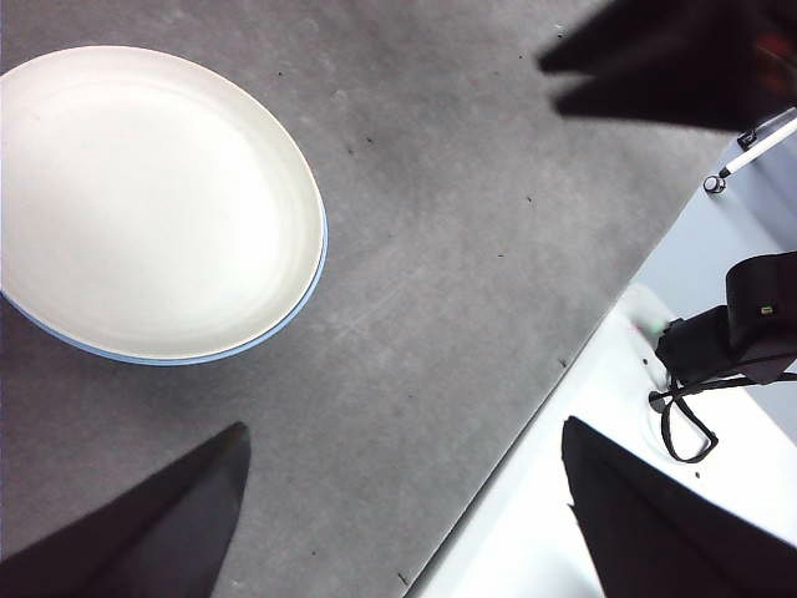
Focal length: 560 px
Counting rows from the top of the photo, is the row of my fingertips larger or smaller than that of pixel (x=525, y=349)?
larger
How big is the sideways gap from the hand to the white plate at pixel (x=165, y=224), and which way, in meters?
left 0.136
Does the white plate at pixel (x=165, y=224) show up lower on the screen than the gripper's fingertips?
no
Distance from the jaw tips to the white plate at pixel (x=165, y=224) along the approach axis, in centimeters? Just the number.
20.5
